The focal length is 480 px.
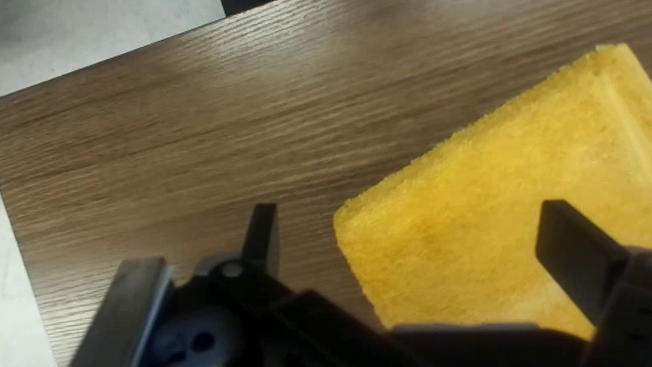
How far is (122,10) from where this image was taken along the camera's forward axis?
101.1 centimetres

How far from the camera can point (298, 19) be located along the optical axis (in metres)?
0.272

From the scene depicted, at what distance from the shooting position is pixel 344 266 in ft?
0.948

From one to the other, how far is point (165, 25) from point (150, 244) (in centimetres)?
81.5

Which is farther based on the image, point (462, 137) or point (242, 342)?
point (462, 137)

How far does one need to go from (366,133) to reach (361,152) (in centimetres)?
1.1

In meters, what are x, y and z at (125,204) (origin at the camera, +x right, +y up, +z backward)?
(-0.127, -0.013, -0.308)

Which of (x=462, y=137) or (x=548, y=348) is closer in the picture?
(x=548, y=348)

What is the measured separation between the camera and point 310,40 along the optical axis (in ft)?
0.894

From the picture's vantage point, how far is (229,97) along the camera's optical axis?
28.6 centimetres

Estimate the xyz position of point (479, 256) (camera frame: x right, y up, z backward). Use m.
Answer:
(0.083, -0.039, -0.262)

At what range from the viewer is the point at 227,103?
0.286 m

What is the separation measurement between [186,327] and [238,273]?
17mm

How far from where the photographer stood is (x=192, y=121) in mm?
292

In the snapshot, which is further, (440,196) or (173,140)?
(173,140)

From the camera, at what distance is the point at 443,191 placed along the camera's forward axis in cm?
26.0

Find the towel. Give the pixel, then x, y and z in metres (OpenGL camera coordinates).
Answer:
(487, 213), at (0.086, -0.016, -0.258)

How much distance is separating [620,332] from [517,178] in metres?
0.176
